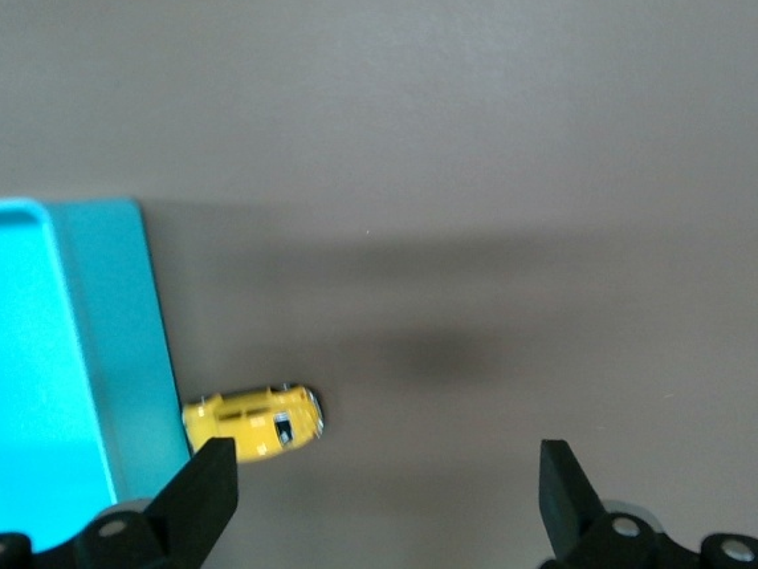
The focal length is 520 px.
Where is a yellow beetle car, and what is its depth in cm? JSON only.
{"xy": [269, 422], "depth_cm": 38.4}
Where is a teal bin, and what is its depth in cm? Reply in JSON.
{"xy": [61, 463], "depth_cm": 42.3}
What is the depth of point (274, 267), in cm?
38.1
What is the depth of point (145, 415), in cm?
36.2
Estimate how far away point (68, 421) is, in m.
0.413
